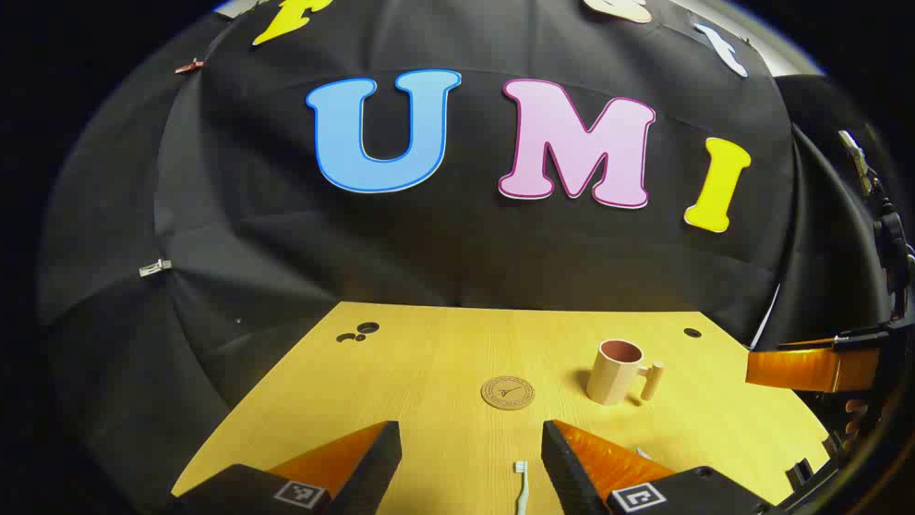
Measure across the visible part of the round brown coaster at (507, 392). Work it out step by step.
Physical size ≈ 9.0 cm
Edges: (480, 392), (534, 392)
Size in pixels = 534 - 480 = 54 px
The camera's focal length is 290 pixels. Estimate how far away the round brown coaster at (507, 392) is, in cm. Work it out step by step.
Depth = focal length * physical size / size in pixels = 290 * 9.0 / 54 = 48.3 cm
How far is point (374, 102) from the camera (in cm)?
46.6
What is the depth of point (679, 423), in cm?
36.7
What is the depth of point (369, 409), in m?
0.41
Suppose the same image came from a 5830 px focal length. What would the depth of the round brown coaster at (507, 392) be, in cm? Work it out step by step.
Depth = focal length * physical size / size in pixels = 5830 * 9.0 / 54 = 971.7 cm
